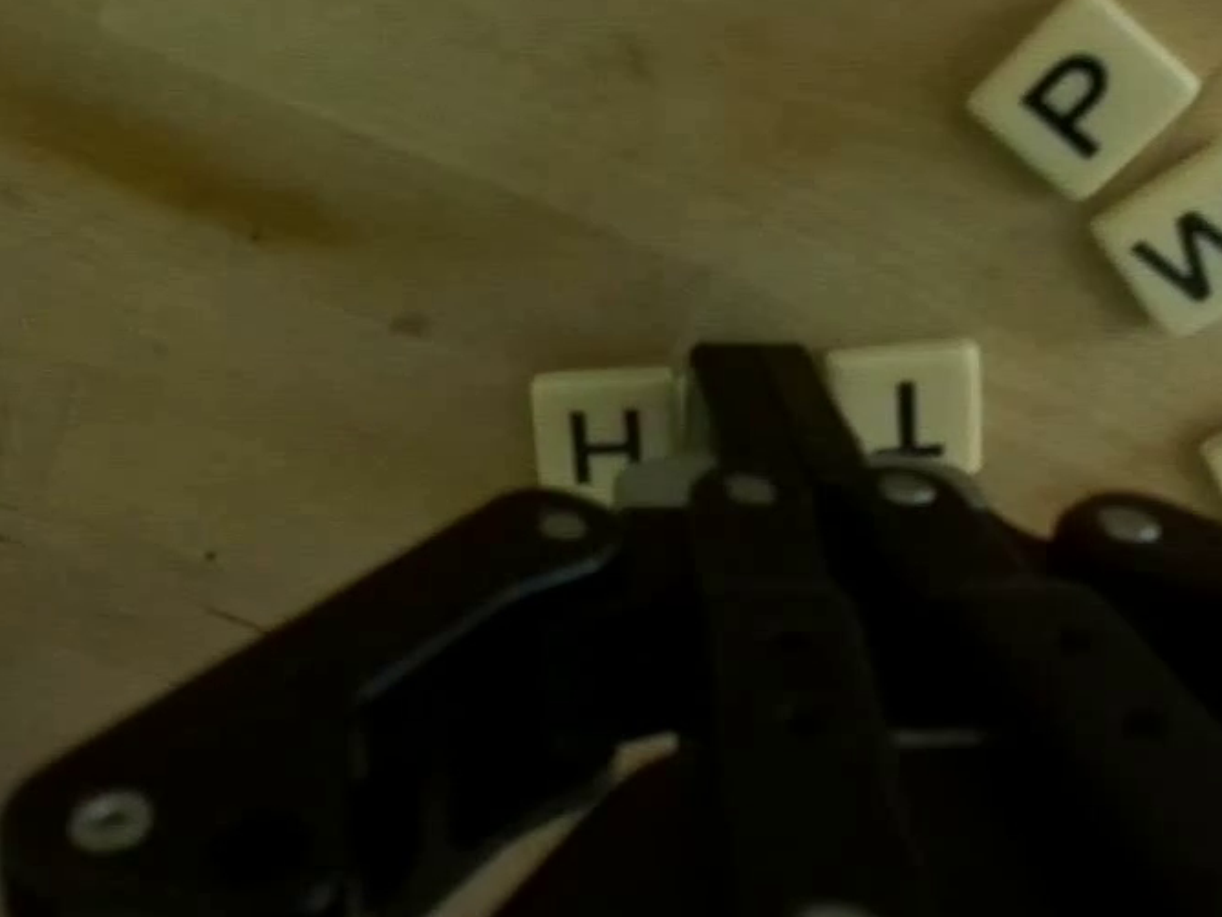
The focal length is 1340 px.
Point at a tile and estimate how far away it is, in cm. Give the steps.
Position in the image: (1087, 90)
Edges: (1028, 39), (1140, 151)
Span in pixels = √((1140 − 1028)² + (151 − 39)²) = 158 px
True span ≈ 1.9 cm
Depth = focal length × true span / span in pixels = 1340 × 1.9 / 158 = 16.1 cm
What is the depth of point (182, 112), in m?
0.17
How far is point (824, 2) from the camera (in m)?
0.16
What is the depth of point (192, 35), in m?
0.16
